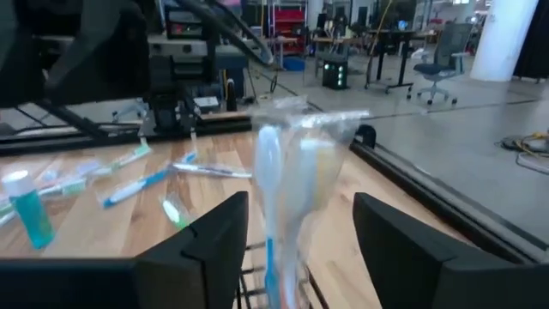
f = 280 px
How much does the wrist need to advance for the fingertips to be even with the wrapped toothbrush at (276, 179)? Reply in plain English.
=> Ignoring sideways offset, the wrapped toothbrush at (276, 179) is ahead of the fingertips along the tool axis by 1.2 centimetres.
